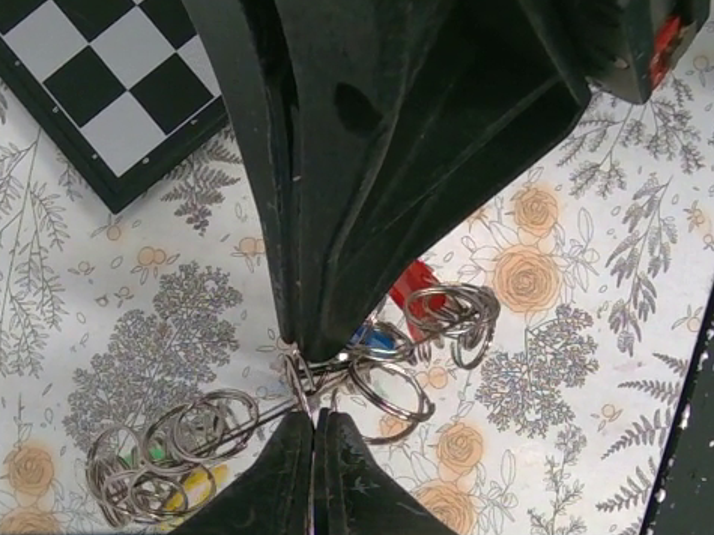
Input: How far ahead of your fingertips is the black-and-white chequered board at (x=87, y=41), counting only the way the gripper faces?
a) 0.444 metres
b) 0.186 metres
c) 0.120 metres
d) 0.287 metres
Output: d) 0.287 metres
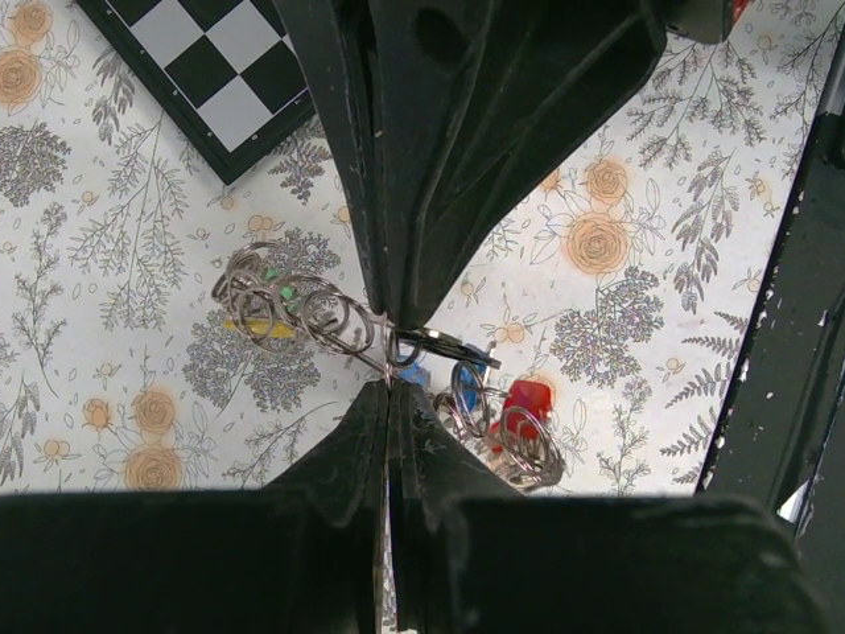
Input: How far ahead of your fingertips is the black-and-white chequered board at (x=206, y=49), counting only the way the gripper faces?
a) 0.411 metres
b) 0.197 metres
c) 0.593 metres
d) 0.285 metres
Output: d) 0.285 metres
